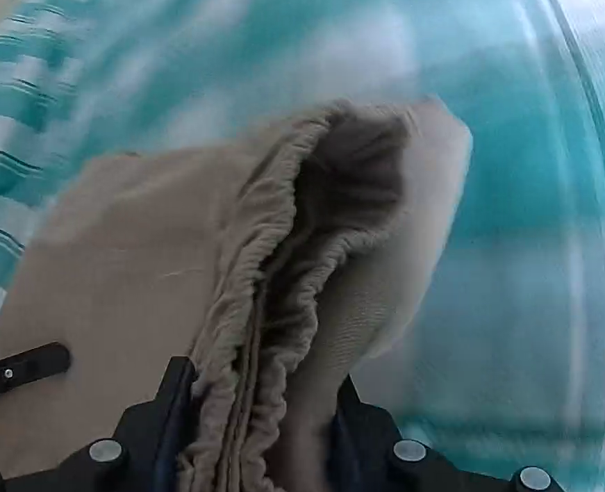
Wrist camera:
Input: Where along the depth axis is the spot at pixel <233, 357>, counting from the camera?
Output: 9.6 centimeters.
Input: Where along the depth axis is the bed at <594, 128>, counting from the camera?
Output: 16.3 centimeters.
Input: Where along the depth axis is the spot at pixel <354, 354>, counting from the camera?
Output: 10.8 centimeters.
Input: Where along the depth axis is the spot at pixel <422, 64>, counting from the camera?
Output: 23.9 centimeters.
